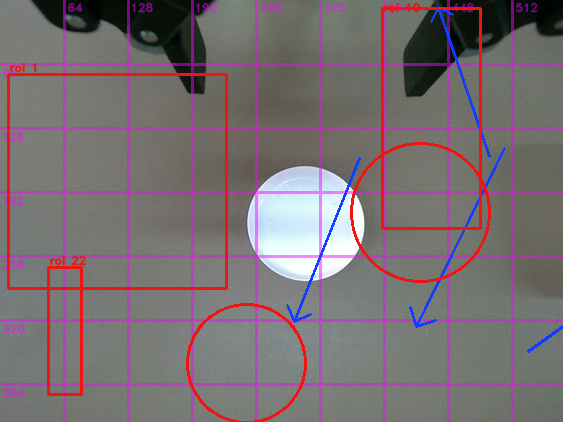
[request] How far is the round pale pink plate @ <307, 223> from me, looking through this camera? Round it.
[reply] Estimated at 0.55 metres.
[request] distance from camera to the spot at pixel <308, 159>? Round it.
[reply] Depth: 0.58 metres.
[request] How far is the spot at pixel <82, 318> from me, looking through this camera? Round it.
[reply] It's about 0.52 metres away.
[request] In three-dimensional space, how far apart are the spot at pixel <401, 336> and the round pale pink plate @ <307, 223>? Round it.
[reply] Best guess: 0.22 metres.
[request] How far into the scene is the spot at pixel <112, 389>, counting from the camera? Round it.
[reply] 0.50 metres, roughly.
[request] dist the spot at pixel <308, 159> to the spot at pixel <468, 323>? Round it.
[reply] That's roughly 0.36 metres.
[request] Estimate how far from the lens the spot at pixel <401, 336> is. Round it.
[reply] It's 0.52 metres away.
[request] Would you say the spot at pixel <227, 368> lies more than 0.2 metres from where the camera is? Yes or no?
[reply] yes
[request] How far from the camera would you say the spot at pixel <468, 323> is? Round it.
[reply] Depth: 0.52 metres.
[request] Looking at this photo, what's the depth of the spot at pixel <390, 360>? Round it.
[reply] Its depth is about 0.51 metres.
